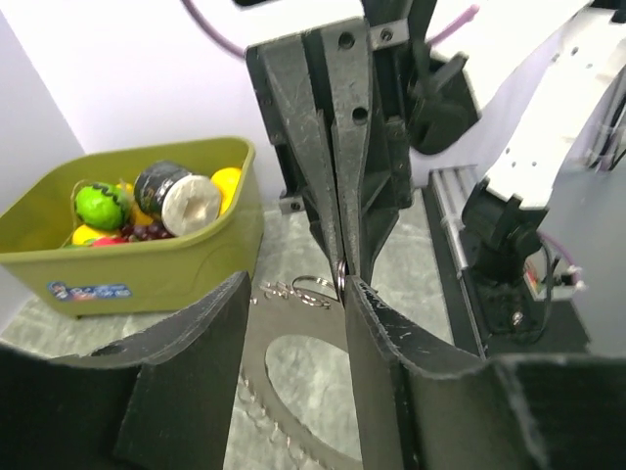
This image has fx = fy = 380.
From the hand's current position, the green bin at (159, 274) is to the left.
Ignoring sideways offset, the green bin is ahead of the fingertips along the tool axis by 20 centimeters.
